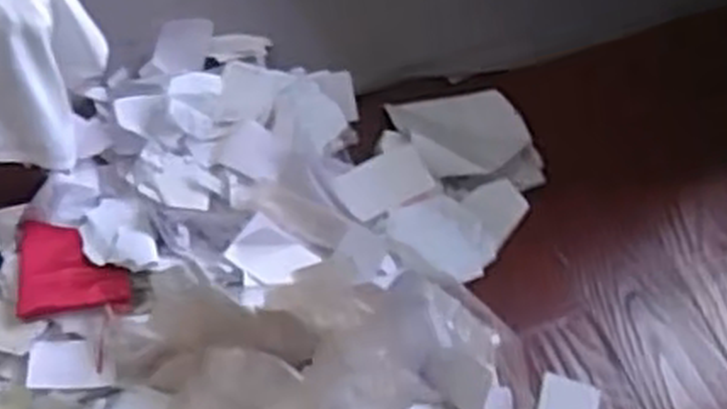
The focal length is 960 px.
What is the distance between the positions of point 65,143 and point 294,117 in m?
0.359

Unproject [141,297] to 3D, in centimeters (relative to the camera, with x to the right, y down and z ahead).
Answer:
(-30.4, 12.8, 128.9)

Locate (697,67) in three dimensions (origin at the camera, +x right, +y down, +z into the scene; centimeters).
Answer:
(52.1, -21.7, 167.2)

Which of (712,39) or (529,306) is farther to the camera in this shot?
(712,39)

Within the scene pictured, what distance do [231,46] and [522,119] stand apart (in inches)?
18.57

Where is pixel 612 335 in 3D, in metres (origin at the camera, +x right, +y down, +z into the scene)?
(0.354, 0.193, 1.484)

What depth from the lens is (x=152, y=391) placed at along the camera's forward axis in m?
1.243

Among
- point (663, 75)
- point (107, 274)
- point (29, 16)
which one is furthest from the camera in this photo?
point (663, 75)

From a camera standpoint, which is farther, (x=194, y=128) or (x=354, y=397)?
(x=194, y=128)

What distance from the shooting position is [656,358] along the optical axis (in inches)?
58.13

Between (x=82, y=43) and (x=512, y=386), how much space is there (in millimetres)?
721

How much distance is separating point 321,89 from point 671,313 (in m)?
0.618

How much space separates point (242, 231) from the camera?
1283mm

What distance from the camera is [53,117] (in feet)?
3.996

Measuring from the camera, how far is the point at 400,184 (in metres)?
1.435

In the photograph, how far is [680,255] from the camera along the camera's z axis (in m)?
1.548

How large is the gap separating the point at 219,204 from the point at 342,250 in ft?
0.675

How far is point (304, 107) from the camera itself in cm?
147.4

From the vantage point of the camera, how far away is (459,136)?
5.007ft

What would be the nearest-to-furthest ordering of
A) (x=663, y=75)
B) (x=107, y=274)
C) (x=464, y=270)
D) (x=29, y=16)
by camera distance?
(x=29, y=16) < (x=107, y=274) < (x=464, y=270) < (x=663, y=75)

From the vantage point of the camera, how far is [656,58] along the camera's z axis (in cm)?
165.9

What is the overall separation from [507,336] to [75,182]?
64.2 centimetres

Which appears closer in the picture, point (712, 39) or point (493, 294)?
point (493, 294)
